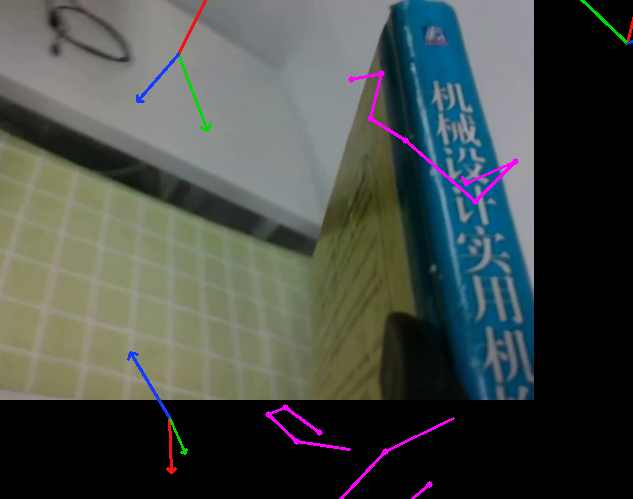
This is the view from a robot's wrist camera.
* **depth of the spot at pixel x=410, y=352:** 0.091 m
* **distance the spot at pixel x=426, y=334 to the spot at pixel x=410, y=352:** 0.009 m
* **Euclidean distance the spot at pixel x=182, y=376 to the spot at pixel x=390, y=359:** 0.449 m
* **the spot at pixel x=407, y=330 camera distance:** 0.100 m
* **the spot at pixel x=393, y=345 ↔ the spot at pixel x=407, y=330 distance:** 0.004 m
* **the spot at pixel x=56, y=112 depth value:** 0.620 m
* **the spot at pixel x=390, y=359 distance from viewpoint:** 0.100 m
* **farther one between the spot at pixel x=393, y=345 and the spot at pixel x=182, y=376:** The spot at pixel x=182, y=376
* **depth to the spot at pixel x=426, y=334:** 0.098 m
